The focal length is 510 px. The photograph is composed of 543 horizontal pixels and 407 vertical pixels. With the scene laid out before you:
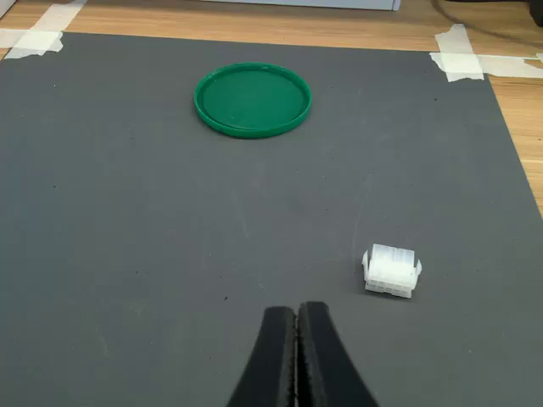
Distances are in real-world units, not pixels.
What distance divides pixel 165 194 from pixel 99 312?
3.45 inches

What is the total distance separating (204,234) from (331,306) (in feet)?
0.283

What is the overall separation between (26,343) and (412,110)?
298 millimetres

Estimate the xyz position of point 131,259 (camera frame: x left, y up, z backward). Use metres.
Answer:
(0.079, -0.031, -0.291)

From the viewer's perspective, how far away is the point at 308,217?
0.314 metres

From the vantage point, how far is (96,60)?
429mm

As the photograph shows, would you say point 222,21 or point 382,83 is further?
point 222,21

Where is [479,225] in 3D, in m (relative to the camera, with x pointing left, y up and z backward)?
(-0.125, -0.013, -0.313)

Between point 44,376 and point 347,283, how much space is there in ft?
0.515

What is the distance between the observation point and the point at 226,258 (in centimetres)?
29.2

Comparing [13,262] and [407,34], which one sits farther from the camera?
[407,34]

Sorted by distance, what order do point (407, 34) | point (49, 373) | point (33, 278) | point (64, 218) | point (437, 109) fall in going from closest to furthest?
point (49, 373) → point (33, 278) → point (64, 218) → point (437, 109) → point (407, 34)

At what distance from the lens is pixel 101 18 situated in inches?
18.82

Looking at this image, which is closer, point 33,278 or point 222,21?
point 33,278

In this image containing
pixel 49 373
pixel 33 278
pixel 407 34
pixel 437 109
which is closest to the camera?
pixel 49 373

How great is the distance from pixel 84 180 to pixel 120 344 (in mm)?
124

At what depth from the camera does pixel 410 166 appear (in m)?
0.347

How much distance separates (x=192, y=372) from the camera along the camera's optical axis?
0.246 metres

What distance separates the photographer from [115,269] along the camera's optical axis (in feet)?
0.937

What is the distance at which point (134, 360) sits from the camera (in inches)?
9.83

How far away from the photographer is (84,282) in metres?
0.279

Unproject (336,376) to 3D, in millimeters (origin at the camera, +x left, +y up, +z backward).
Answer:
(-10, -27, -80)
